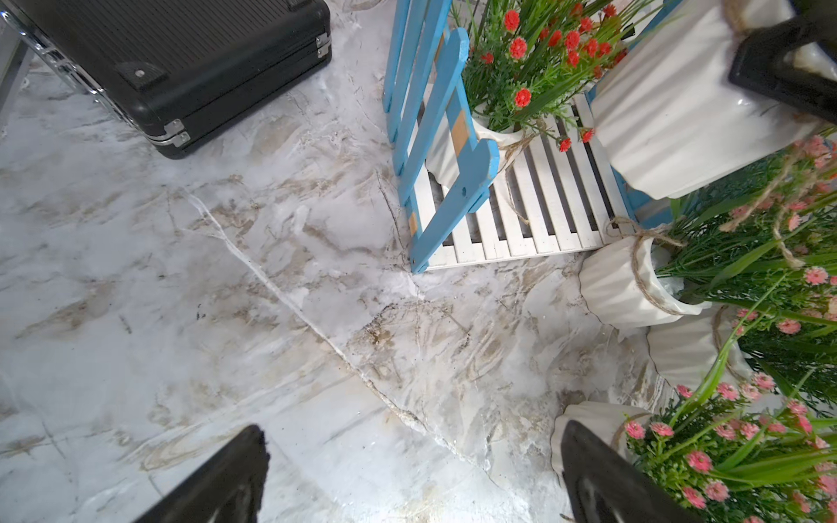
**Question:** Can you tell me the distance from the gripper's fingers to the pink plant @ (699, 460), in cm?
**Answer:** 17.4

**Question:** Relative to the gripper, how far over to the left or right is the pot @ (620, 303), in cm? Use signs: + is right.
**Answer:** 21.0

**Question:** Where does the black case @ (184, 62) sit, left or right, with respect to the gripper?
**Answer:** left

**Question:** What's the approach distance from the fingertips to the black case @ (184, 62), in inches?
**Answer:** 8.7

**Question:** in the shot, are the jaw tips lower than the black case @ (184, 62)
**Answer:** yes

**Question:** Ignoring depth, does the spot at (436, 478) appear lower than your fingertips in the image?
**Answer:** yes

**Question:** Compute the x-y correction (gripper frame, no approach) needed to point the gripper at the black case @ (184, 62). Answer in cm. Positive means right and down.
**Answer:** -18.6, -12.2

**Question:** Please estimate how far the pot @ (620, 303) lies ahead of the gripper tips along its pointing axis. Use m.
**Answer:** 0.189

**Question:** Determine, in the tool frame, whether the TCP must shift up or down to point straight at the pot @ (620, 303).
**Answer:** down

